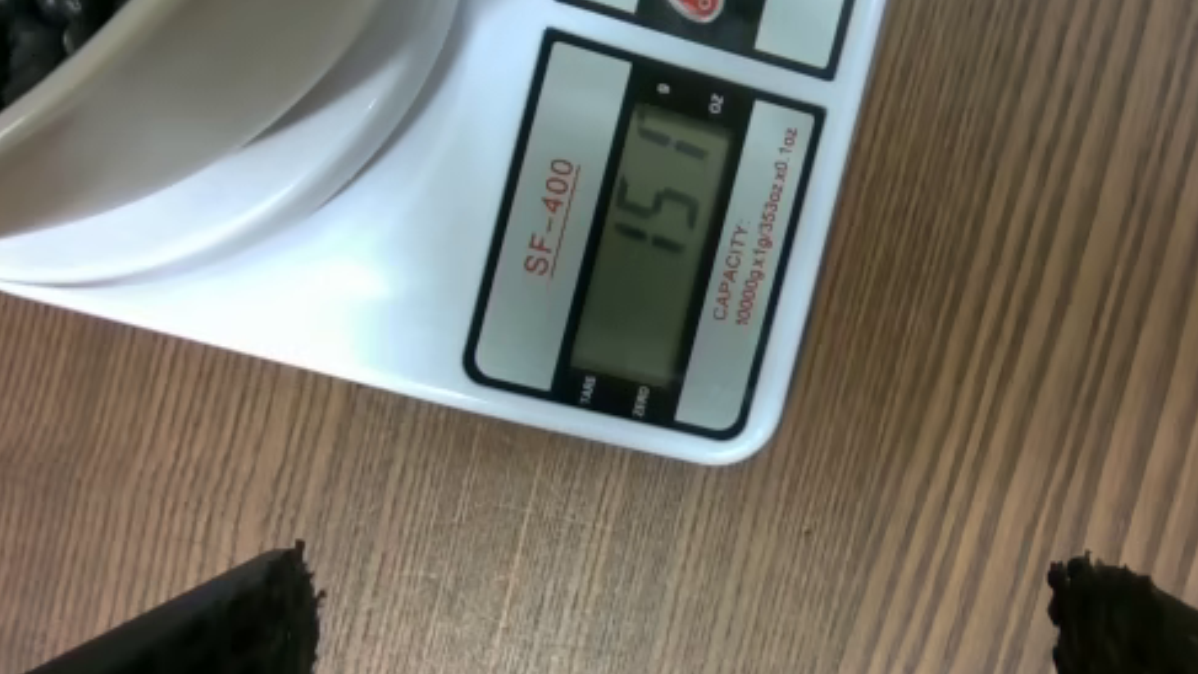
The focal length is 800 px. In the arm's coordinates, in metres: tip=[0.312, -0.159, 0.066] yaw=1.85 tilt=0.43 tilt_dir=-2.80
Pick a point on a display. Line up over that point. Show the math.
Display: at (630, 338)
Where the gripper would land: (712, 462)
Error right in the image ≈ -0.016 m
Error up in the image ≈ 0.028 m
Image right, in the arm's axes = (cos(yaw), sin(yaw)) = (cos(1.85), sin(1.85)) = (-0.276, 0.961)
Image up, in the arm's axes = (-sin(yaw), cos(yaw)) = (-0.961, -0.276)
Move = error right · image right + error up · image up = -0.016 · (-0.276, 0.961) + 0.028 · (-0.961, -0.276) = (-0.022, -0.023) m
Goal = tip + move = (0.312, -0.159) + (-0.022, -0.023) = (0.290, -0.182) m
Distance to move = √((-0.022)² + (-0.023)²) = 0.032 m
Lined up before moving (within 0.02 m)? 0.032 ≥ 0.02, so no
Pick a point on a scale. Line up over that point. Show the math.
Scale: at (510, 237)
Where the gripper would land: (712, 462)
Error right in the image ≈ -0.037 m
Error up in the image ≈ 0.047 m
Image right, in the arm's axes = (cos(yaw), sin(yaw)) = (cos(1.85), sin(1.85)) = (-0.276, 0.961)
Image up, in the arm's axes = (-sin(yaw), cos(yaw)) = (-0.961, -0.276)
Move = error right · image right + error up · image up = -0.037 · (-0.276, 0.961) + 0.047 · (-0.961, -0.276) = (-0.035, -0.049) m
Goal = tip + move = (0.312, -0.159) + (-0.035, -0.049) = (0.277, -0.208) m
Distance to move = √((-0.035)² + (-0.049)²) = 0.060 m
Lined up before moving (within 0.02 m)? 0.060 ≥ 0.02, so no
